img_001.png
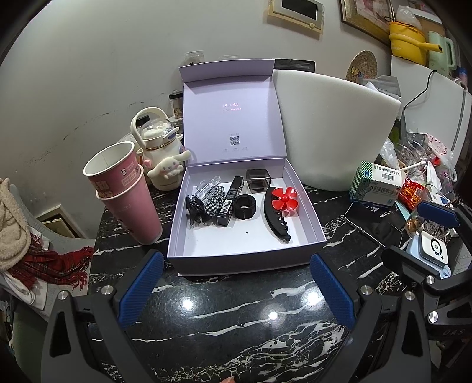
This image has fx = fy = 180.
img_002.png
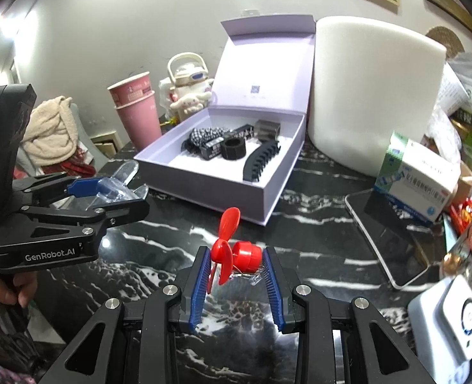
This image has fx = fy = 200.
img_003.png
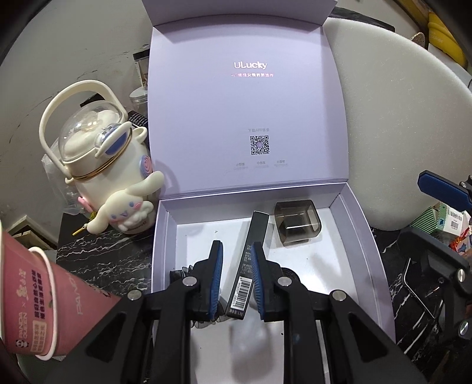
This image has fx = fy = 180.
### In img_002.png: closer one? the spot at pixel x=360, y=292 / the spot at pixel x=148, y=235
The spot at pixel x=360, y=292

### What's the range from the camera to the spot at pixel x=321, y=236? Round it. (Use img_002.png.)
0.21 m

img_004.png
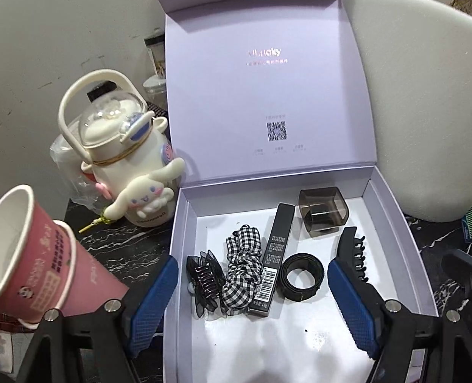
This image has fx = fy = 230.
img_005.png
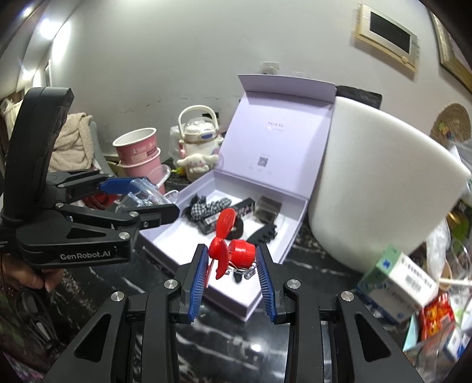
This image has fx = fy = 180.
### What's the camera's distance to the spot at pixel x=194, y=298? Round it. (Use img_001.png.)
0.23 m

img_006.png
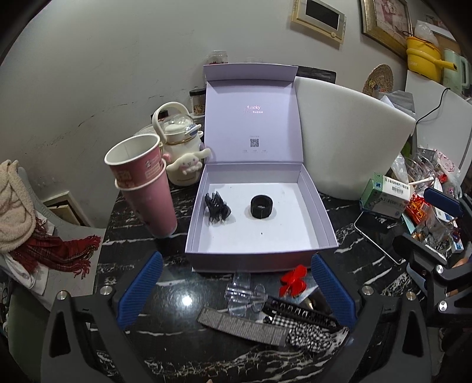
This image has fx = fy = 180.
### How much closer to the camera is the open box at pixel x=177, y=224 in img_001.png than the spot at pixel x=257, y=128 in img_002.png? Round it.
0.08 m

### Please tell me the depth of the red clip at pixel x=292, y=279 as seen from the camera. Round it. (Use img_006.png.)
0.23 m

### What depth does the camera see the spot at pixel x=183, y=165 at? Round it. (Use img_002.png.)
0.35 m

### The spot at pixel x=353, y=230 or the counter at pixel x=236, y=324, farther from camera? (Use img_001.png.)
The spot at pixel x=353, y=230

